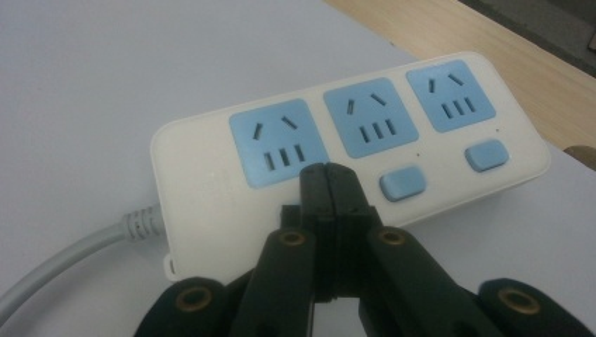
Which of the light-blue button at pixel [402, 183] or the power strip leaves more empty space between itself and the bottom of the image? The power strip
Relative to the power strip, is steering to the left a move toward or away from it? Away from
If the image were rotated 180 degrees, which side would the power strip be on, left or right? Left
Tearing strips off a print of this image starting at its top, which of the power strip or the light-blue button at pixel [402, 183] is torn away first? The power strip
